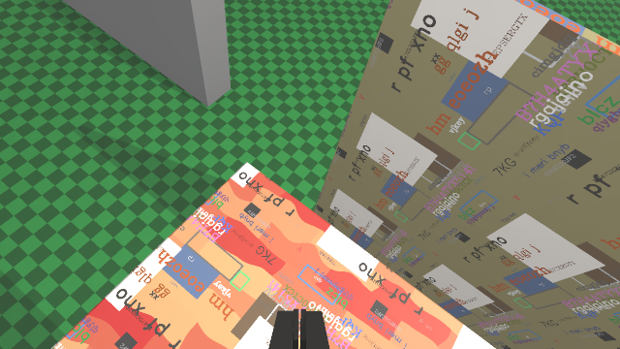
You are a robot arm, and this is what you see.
Operator: If I'm looking through this camera, how far away is the surface at (35, 128)? Give it in millimetres. Roughly is fine.
Robot: approx. 1298 mm
Operator: What is the distance between the camera and the surface at (294, 164)? Give it in millimetres. Roughly is fine.
Robot: approx. 1370 mm
Operator: How far off is the surface at (520, 342) from whoever took this picture? Give it in millimetres. Roughly is fine.
Robot: approx. 973 mm
Operator: camera to the surface at (129, 283) distance pls
Give it in millimetres. Roughly is fine.
Robot: approx. 344 mm
Operator: The surface at (9, 206): less than 660 mm from camera? True or false?
Robot: false
